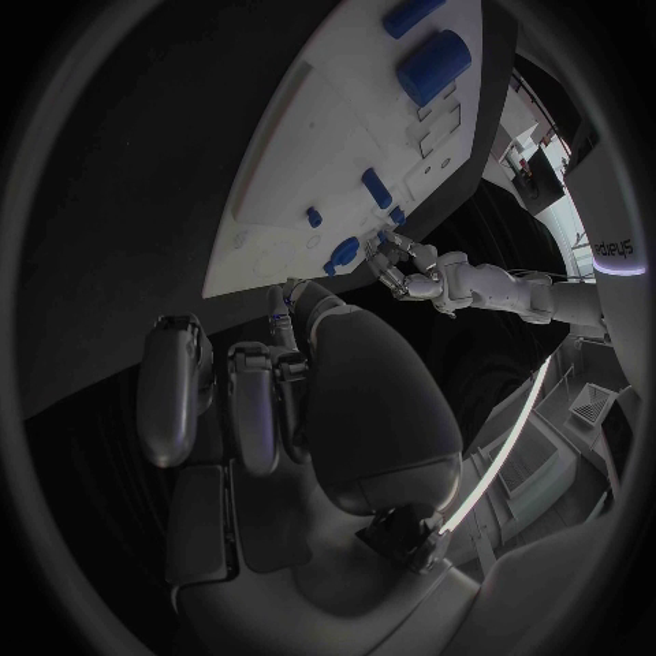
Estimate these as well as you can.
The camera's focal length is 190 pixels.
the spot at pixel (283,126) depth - 9 cm
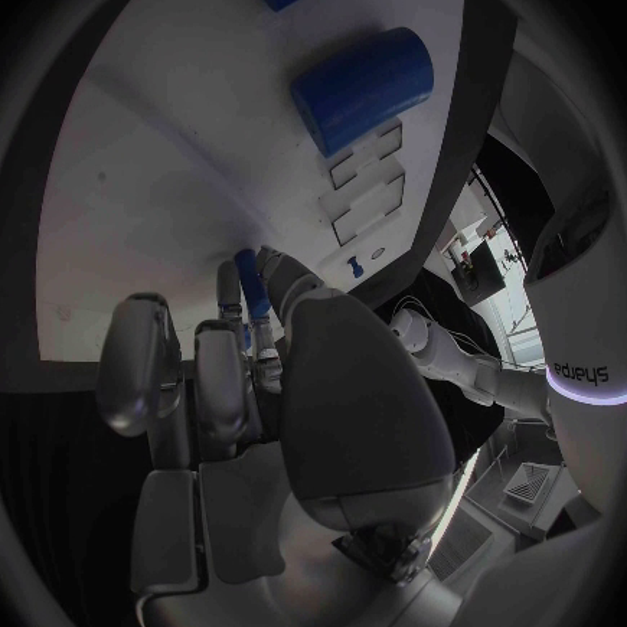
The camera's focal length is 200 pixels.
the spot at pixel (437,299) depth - 141 cm
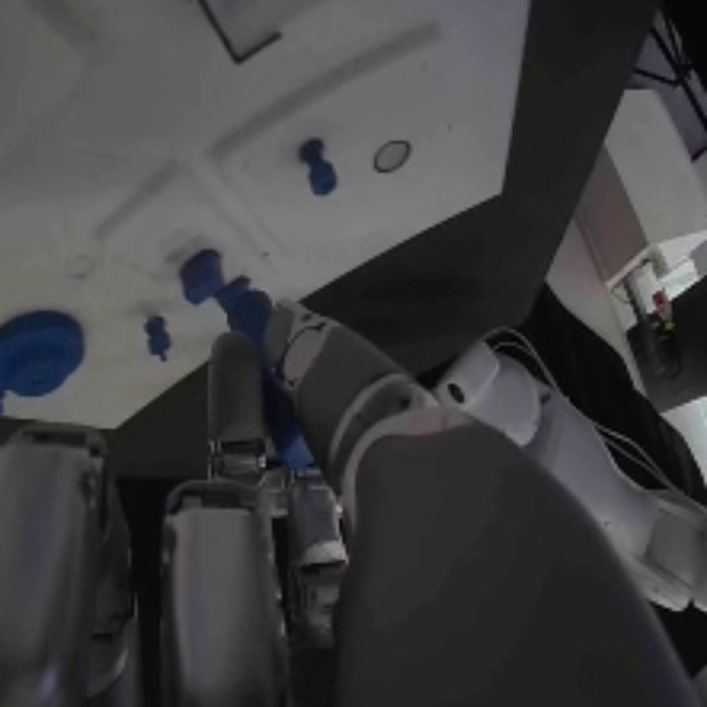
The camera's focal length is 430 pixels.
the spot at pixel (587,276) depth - 167 cm
